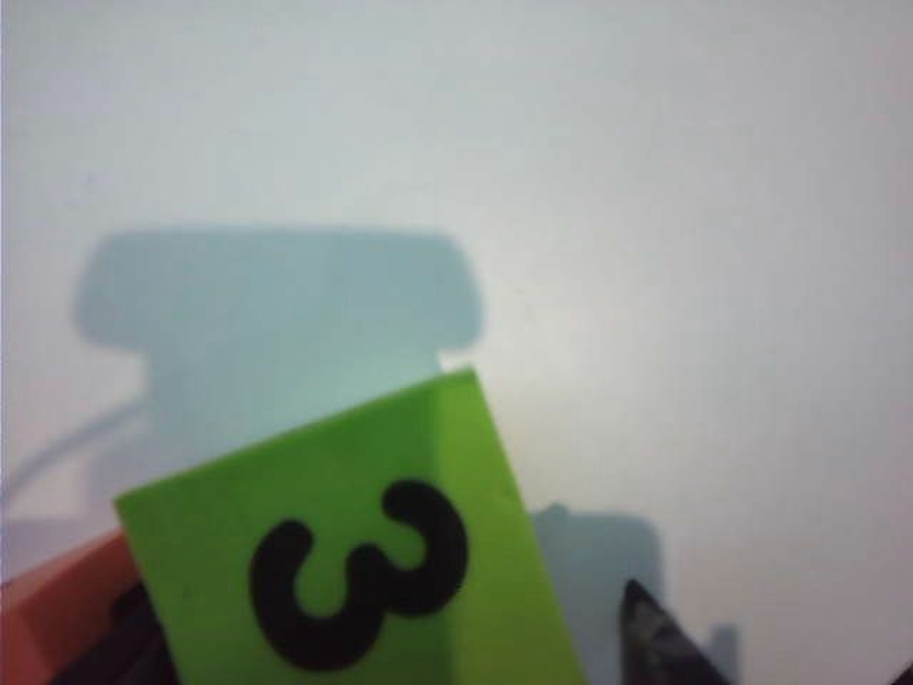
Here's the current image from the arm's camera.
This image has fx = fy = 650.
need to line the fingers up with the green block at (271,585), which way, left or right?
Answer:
Left, judging by the image.
